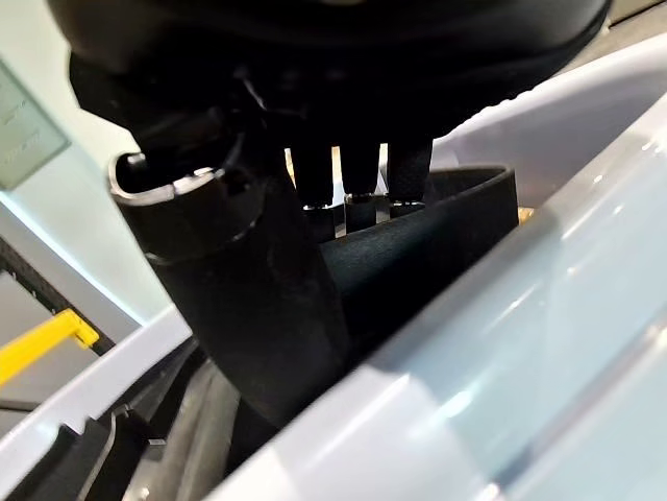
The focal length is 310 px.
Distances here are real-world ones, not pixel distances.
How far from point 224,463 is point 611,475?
99 mm

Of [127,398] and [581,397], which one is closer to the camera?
[581,397]

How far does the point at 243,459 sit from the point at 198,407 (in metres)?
0.053

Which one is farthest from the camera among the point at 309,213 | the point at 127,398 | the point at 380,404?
the point at 127,398

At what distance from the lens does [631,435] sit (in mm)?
62

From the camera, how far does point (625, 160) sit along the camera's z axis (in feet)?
0.213

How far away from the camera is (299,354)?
0.069m

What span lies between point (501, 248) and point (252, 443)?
8.8cm

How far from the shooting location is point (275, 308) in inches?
2.57

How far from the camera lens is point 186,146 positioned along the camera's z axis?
0.057 meters

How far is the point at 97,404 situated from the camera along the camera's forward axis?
0.394 meters

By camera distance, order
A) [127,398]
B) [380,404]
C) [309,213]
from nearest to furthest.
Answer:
[380,404]
[309,213]
[127,398]

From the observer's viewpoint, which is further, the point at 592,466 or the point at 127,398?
the point at 127,398

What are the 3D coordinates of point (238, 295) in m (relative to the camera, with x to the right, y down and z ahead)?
(-0.018, 0.007, 0.063)

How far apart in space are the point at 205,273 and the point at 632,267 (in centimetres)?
8.4

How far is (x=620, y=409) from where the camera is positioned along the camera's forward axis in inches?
2.51

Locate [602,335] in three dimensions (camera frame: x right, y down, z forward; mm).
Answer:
(57, 16, 65)

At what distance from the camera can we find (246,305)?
0.064 meters

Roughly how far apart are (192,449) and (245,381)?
0.062 metres

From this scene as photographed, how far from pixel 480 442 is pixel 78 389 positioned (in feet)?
1.621

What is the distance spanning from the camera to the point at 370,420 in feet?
0.179

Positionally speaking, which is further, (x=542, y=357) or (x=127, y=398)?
(x=127, y=398)

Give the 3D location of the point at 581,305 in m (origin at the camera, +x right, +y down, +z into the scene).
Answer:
(0.051, 0.009, 0.064)
